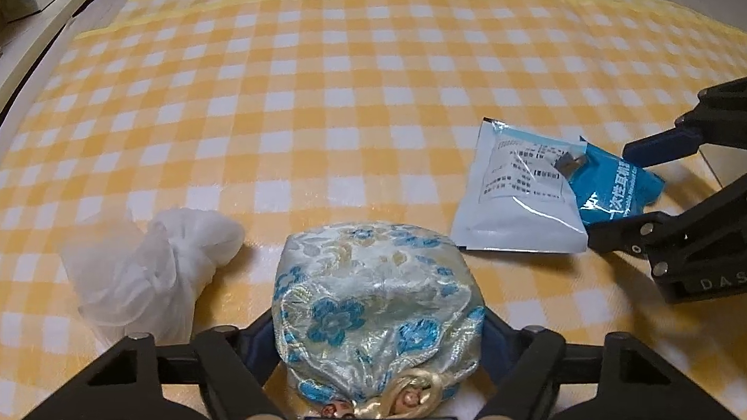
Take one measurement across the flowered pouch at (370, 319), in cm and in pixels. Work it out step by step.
Actual size ≈ 6.9 cm
Edge pixels: (274, 322), (482, 317)
Size in pixels = √((482 − 274)² + (322 − 317)²) = 208 px
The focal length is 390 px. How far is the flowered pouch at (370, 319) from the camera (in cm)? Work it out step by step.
Depth = focal length × actual size ÷ size in pixels = 390 × 6.9 ÷ 208 = 12.9 cm
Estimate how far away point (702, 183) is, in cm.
21.6
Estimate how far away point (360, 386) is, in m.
0.114
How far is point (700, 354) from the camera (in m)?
0.153
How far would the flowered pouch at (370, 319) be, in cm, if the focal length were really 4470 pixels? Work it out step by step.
Depth = focal length × actual size ÷ size in pixels = 4470 × 6.9 ÷ 208 = 148.3 cm
